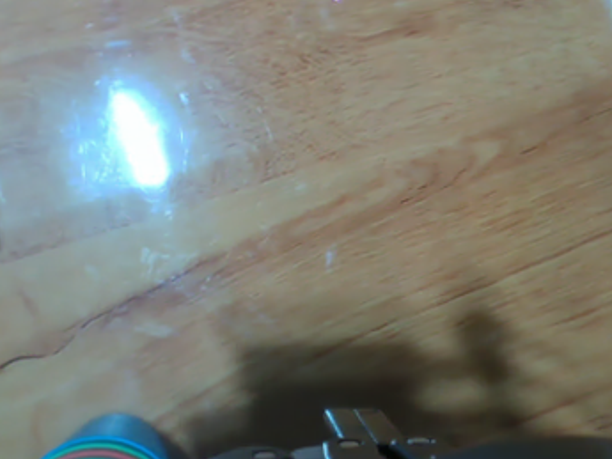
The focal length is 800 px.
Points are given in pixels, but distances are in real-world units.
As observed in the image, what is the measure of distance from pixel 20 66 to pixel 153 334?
164mm

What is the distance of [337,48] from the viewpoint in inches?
17.87

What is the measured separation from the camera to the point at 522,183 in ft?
1.542

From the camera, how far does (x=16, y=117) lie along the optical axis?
427 mm

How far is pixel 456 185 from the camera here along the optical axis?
464 mm

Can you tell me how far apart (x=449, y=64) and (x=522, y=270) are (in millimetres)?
123

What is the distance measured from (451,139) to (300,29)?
0.344 ft

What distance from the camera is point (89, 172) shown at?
0.433 m

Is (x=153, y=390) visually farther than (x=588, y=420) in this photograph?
No

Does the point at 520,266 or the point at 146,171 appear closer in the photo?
the point at 146,171

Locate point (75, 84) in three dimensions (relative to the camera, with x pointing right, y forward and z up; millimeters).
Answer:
(-126, 432, 80)

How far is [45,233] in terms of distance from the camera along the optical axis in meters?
0.429

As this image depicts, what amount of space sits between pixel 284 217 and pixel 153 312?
3.57 inches

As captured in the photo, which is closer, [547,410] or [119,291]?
[119,291]

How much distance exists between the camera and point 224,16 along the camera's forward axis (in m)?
0.444

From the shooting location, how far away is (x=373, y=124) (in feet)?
1.499

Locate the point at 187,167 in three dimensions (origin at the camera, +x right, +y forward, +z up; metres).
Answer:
(-0.066, 0.441, 0.035)

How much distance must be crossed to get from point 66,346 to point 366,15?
24.9 cm

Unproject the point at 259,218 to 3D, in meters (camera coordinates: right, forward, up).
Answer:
(-0.026, 0.447, 0.006)

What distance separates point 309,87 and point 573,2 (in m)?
0.158

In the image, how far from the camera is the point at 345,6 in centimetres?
45.5
